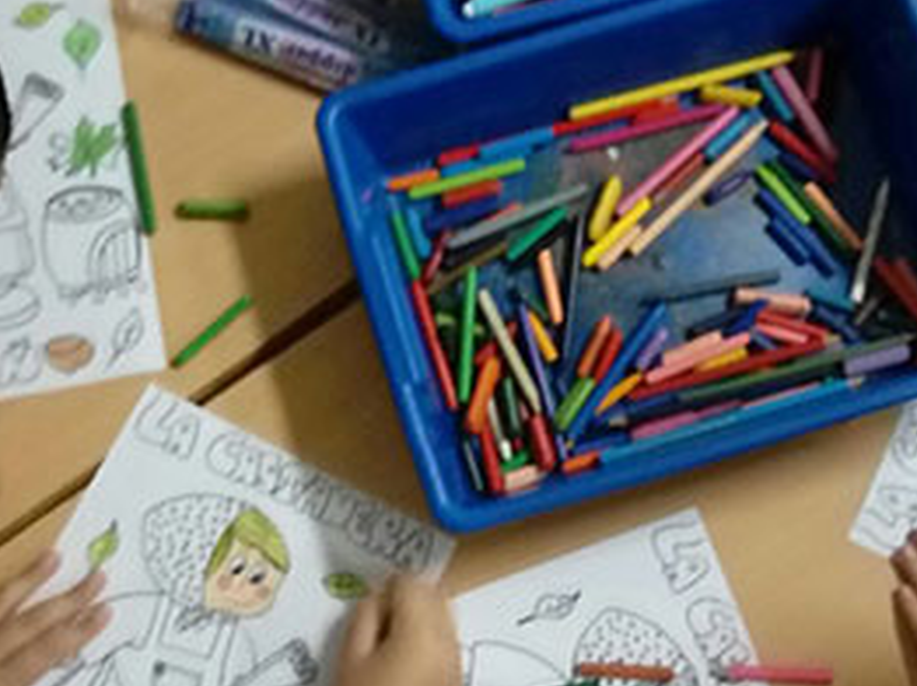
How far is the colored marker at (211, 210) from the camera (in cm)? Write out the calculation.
Opposite edges: (173, 210), (250, 210)
True size parallel to the image plane ≈ 4.5 cm
Size in the image = 250 - 173 = 77 px
Focal length ≈ 1570 px
Depth = focal length × true size / size in the image = 1570 × 4.5 / 77 = 91.8 cm
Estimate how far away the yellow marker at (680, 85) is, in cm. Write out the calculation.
Opposite edges: (567, 116), (794, 54)
True size parallel to the image plane ≈ 14.0 cm
Size in the image = √((794 - 567)² + (116 - 54)²) = 235 px
Depth = focal length × true size / size in the image = 1570 × 14.0 / 235 = 93.5 cm
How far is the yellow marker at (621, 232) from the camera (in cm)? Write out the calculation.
Opposite edges: (651, 199), (585, 267)
True size parallel to the image plane ≈ 5.5 cm
Size in the image = √((651 - 585)² + (267 - 199)²) = 95 px
Depth = focal length × true size / size in the image = 1570 × 5.5 / 95 = 90.9 cm
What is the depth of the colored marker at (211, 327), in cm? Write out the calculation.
Opposite edges: (169, 367), (252, 297)
True size parallel to the image plane ≈ 6.2 cm
Size in the image = √((252 - 169)² + (367 - 297)²) = 109 px
Depth = focal length × true size / size in the image = 1570 × 6.2 / 109 = 89.3 cm
